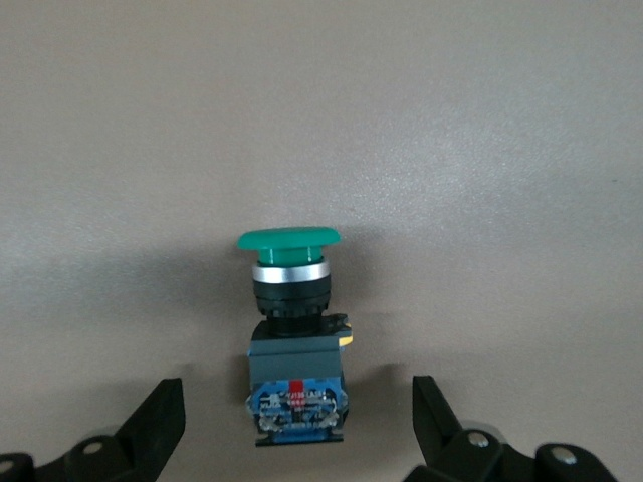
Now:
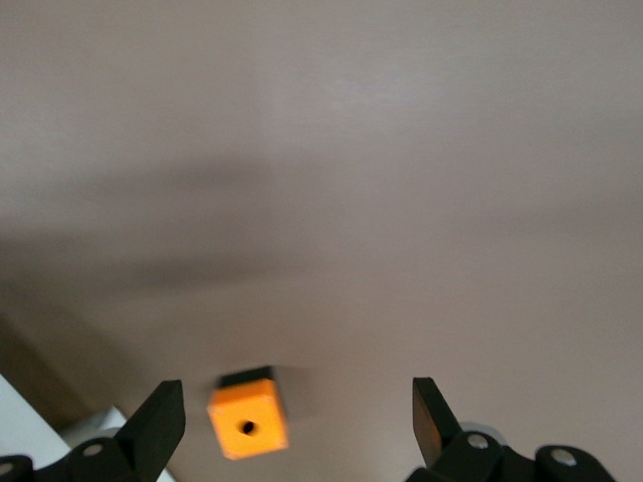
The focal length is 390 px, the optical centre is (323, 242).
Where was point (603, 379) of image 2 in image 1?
out of view
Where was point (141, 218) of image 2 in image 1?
out of view
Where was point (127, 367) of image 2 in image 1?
out of view
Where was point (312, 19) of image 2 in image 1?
out of view
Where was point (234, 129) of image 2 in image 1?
[177, 192]
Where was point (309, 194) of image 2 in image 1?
[381, 351]
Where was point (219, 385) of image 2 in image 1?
out of view
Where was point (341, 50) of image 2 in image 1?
out of view
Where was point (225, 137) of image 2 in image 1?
[155, 214]
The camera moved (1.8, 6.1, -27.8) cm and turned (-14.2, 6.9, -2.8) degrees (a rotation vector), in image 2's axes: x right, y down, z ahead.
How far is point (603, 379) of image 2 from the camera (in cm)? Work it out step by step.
Same point in image 1: out of view, so can't triangulate
Depth ≈ 55.7 cm
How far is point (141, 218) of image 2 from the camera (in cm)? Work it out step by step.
Same point in image 1: out of view, so can't triangulate
Depth ≈ 44.2 cm
